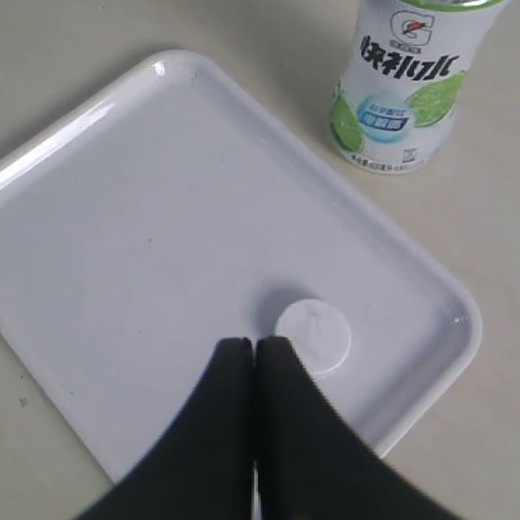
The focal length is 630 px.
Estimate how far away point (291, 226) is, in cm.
36.3
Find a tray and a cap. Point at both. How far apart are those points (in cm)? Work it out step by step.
Tray: at (96, 249), depth ~ 35.9 cm
Cap: at (312, 335), depth ~ 33.0 cm
Difference across the image ~ 12.7 cm
Depth difference = 35.9 - 33.0 = 2.9 cm
Straight-line distance = sqrt(difference across the image**2 + depth difference**2) = sqrt(12.7**2 + 2.9**2) = 13.0 cm
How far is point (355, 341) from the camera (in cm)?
33.4
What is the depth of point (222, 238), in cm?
36.0
